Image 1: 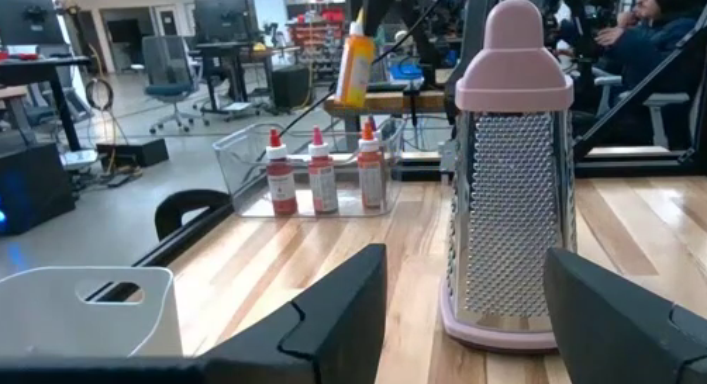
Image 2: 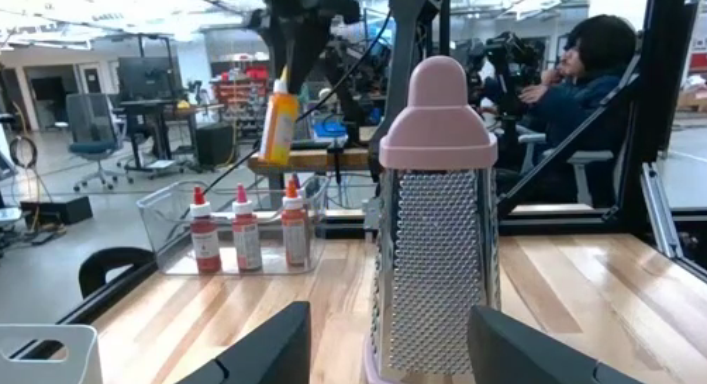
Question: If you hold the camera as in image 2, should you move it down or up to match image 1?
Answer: down

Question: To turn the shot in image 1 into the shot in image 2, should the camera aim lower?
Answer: no

